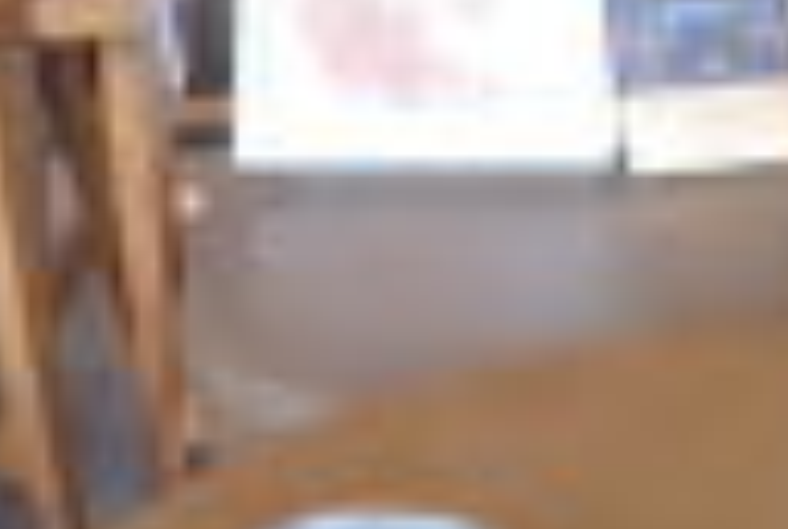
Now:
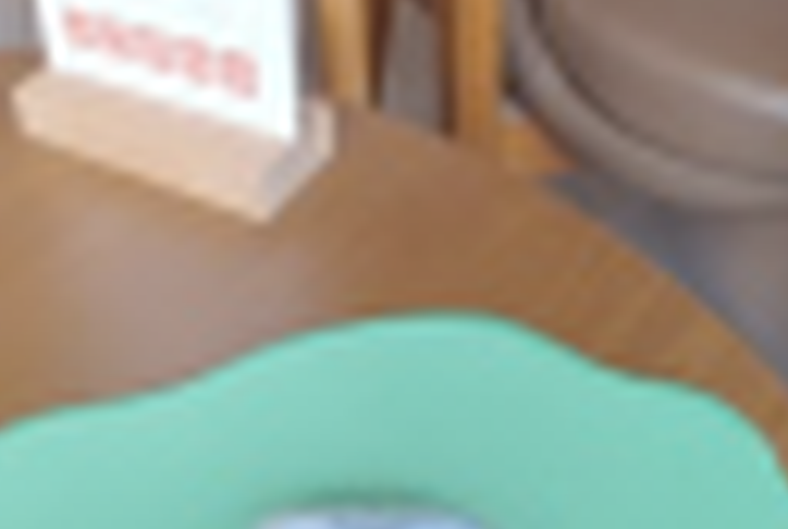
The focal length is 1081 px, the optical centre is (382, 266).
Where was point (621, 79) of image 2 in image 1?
out of view
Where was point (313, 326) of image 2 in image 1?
out of view
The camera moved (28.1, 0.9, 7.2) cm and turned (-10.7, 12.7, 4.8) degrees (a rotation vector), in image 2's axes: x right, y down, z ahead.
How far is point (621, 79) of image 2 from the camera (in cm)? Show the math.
Same point in image 1: out of view, so can't triangulate
Depth by eye ≈ 64.1 cm
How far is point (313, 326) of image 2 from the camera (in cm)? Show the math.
Same point in image 1: out of view, so can't triangulate
Depth by eye ≈ 29.3 cm
